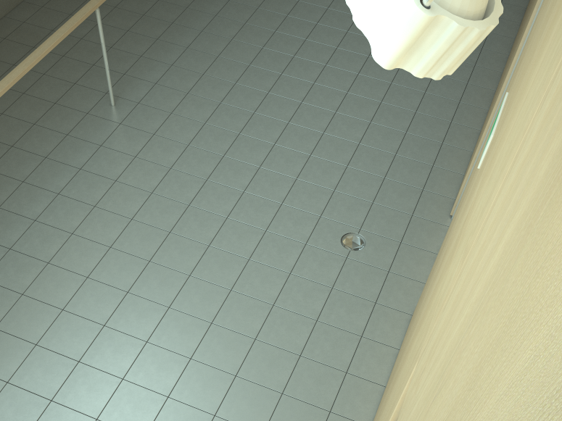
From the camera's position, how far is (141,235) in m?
4.69

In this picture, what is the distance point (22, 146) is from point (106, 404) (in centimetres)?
263

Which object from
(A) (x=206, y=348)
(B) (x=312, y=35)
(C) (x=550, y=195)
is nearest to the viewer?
(C) (x=550, y=195)

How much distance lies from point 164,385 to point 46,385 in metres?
0.74

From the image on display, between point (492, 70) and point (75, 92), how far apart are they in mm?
3891

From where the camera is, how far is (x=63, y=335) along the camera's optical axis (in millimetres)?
3963

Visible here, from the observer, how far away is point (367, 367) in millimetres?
3958

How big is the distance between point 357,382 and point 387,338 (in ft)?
1.43

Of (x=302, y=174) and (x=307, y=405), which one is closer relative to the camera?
(x=307, y=405)

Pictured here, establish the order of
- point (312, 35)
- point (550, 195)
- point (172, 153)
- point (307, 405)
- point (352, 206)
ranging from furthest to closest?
point (312, 35) → point (172, 153) → point (352, 206) → point (307, 405) → point (550, 195)

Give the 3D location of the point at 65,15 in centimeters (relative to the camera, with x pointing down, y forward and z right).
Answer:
(-186, 684, -215)

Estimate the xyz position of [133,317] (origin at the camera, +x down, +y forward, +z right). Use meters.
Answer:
(0.70, 4.12, -0.99)

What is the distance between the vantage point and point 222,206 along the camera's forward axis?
4.98m

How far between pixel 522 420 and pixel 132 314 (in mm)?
4005

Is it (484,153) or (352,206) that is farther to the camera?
(352,206)

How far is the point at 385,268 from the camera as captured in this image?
182 inches

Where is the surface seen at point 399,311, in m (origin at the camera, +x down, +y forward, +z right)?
(0.69, 4.33, 0.83)

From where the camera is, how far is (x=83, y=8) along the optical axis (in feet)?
17.0

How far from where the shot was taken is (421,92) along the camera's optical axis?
628 centimetres

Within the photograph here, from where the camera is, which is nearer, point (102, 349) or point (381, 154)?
point (102, 349)

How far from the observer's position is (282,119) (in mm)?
5847

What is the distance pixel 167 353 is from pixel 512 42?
16.4 ft

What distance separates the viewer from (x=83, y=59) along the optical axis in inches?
248
